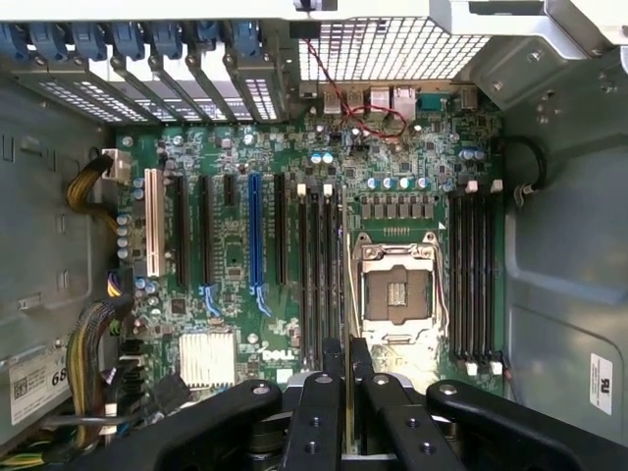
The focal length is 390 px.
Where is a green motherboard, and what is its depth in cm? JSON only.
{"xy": [269, 211], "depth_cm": 32.0}
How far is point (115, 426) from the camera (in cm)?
27.4
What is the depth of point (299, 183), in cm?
32.0
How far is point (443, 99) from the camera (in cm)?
31.3
